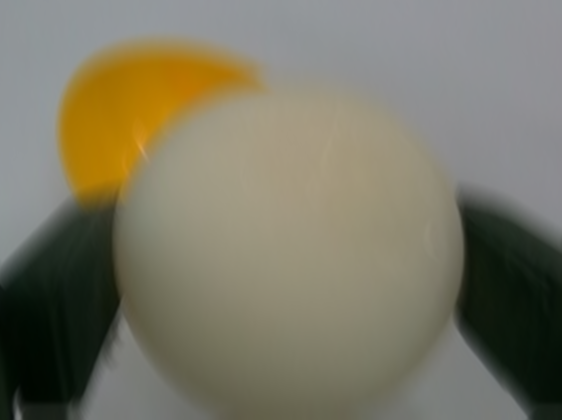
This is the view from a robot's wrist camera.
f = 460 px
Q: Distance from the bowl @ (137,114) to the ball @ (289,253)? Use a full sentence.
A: The bowl @ (137,114) lies at a distance from the ball @ (289,253) of about 12 cm.
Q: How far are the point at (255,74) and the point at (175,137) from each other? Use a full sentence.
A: The distance of the point at (255,74) from the point at (175,137) is about 8 cm.
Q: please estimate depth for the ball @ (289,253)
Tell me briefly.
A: The depth of the ball @ (289,253) is 8 cm.
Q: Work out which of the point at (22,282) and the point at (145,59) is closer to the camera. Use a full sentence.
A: Measured from the camera, the closer of the point at (22,282) and the point at (145,59) is the point at (22,282).
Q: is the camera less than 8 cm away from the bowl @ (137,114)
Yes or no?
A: No
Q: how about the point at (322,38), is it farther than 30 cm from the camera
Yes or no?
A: No
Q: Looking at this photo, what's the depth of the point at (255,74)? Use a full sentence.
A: Judging by eye, the point at (255,74) is 16 cm from the camera.
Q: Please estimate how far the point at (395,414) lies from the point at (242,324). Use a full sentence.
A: The real-world distance between the point at (395,414) and the point at (242,324) is approximately 11 cm.
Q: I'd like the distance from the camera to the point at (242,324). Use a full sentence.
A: Judging by eye, the point at (242,324) is 8 cm from the camera.
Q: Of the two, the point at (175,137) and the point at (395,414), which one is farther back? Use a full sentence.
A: Between the point at (175,137) and the point at (395,414), the one lying at greater depth is the point at (395,414).
